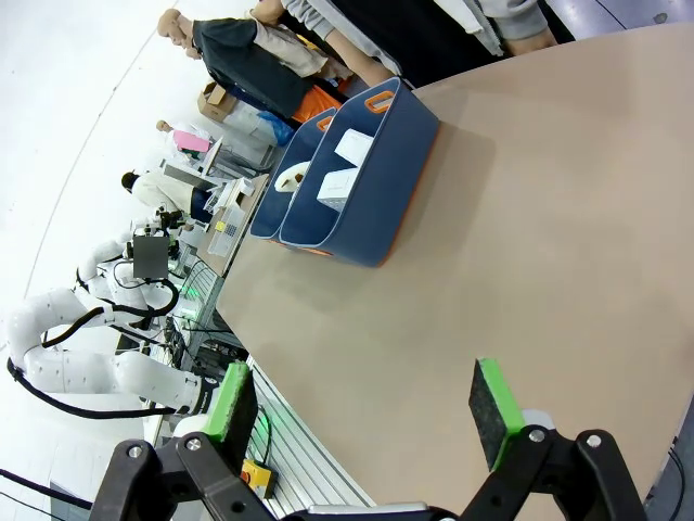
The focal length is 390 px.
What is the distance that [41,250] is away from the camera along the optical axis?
13.376 feet

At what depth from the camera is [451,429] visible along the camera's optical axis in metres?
0.345

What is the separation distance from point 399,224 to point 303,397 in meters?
0.293

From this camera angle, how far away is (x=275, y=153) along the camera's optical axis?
4.924 meters

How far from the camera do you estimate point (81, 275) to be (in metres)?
1.772

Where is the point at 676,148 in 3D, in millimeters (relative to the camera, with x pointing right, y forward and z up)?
(289, 246, 106)

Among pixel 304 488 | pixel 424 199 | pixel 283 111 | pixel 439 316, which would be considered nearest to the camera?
pixel 439 316

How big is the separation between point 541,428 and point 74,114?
5.578 metres

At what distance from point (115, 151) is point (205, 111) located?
1.296 m

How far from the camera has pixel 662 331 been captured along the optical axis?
0.221m

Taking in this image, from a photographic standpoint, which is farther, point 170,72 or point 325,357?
point 170,72

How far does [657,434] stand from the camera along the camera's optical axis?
19.3 cm

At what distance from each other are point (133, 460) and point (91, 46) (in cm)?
564.0

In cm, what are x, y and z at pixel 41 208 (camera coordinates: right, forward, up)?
(-399.9, 397.9, 77.3)

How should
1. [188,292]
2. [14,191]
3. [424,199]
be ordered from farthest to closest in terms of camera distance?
1. [14,191]
2. [188,292]
3. [424,199]

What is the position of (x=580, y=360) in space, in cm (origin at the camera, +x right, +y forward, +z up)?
(18.7, 27.1, -7.4)

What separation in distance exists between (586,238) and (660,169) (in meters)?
0.097

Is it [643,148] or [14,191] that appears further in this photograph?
[14,191]

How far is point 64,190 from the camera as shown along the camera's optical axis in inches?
160.63

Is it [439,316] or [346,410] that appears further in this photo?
[346,410]

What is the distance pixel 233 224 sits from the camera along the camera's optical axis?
6.959 ft

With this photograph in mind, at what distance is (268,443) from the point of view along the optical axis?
89.2 cm

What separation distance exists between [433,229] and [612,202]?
0.231m
